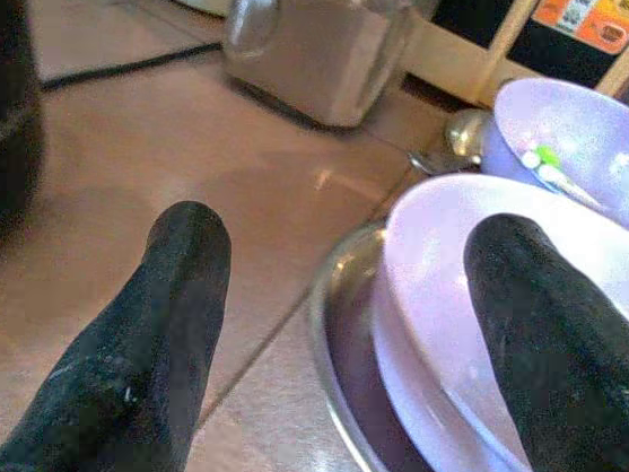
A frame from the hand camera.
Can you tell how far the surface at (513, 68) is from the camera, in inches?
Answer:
13.9 in.
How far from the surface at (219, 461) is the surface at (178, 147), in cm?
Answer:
17.2 cm.
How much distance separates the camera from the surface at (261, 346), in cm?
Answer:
18.4 cm.
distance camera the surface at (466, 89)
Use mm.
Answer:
375 mm.
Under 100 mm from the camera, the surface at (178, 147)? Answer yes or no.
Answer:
No.
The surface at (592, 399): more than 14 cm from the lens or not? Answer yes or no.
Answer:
No.
